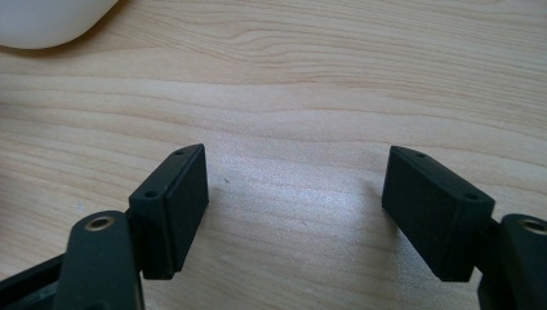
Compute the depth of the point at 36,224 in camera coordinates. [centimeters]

Close to 10.0 centimeters.

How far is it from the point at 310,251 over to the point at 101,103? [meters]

Close to 0.111 meters.

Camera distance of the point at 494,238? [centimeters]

Maybe 6.2 centimeters.

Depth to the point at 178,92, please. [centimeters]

That's 13.0 centimeters.

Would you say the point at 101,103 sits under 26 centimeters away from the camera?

Yes

